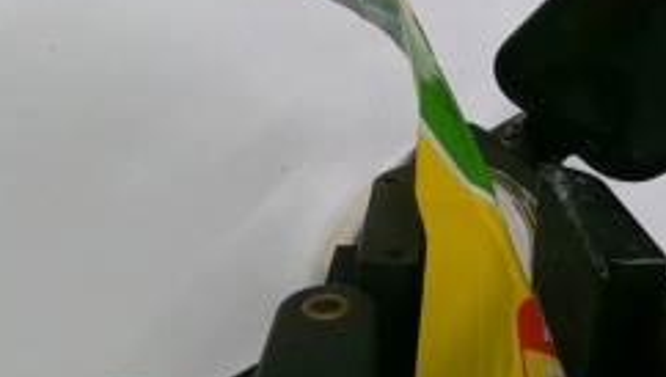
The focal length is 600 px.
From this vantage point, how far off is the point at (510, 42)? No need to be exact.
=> About 0.20 m.
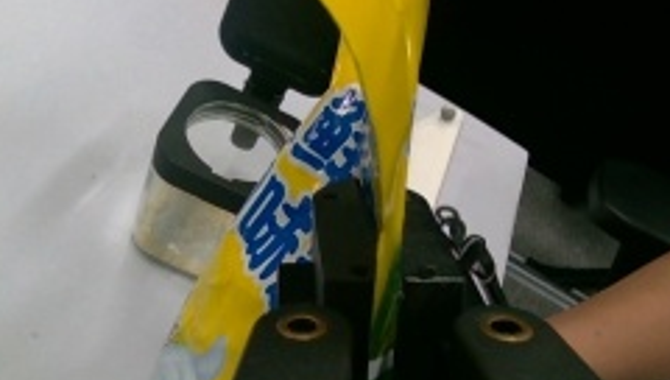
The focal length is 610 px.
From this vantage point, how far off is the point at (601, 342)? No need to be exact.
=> About 0.35 m.
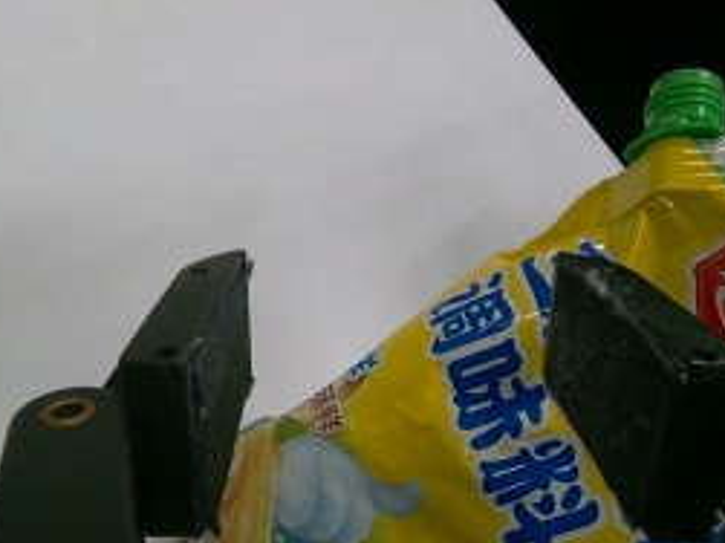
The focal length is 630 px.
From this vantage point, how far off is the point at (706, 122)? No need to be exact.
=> About 0.14 m.
